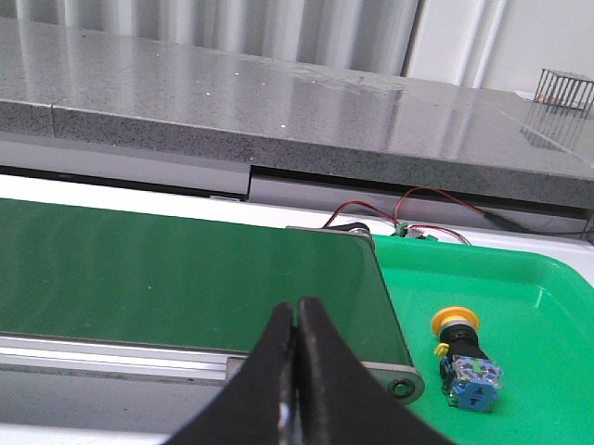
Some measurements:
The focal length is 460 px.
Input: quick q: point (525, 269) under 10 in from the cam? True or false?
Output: false
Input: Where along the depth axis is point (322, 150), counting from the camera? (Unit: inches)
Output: 21.0 in
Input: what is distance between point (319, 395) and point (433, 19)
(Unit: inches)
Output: 44.1 in
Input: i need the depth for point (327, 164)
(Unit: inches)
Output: 21.3 in
